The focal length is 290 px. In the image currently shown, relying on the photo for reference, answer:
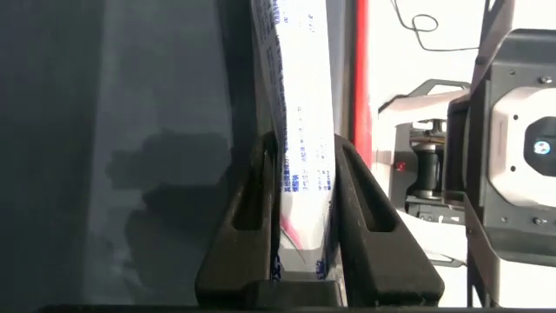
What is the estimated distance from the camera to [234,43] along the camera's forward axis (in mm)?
165

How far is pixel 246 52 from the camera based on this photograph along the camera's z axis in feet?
0.54

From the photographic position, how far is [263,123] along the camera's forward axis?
0.525 feet

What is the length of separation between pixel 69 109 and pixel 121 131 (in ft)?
0.10

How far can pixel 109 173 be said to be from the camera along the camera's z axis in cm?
15.9

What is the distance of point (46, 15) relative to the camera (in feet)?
0.53

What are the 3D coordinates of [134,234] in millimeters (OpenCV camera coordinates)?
(-79, 41, 156)

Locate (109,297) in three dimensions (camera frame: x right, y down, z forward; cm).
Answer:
(-9.2, 7.5, 15.4)

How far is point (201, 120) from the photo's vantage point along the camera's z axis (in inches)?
6.34

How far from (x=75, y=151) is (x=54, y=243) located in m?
0.05

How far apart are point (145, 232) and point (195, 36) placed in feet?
0.38

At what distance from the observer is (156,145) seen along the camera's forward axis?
0.524ft

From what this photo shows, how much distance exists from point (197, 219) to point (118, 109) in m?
0.08

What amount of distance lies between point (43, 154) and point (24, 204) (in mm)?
30

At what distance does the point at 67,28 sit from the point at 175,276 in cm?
15.5

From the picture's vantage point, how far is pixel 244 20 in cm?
16.6

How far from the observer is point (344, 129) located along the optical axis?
0.17 meters

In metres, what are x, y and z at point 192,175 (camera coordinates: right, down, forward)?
(-0.047, 0.008, 0.159)
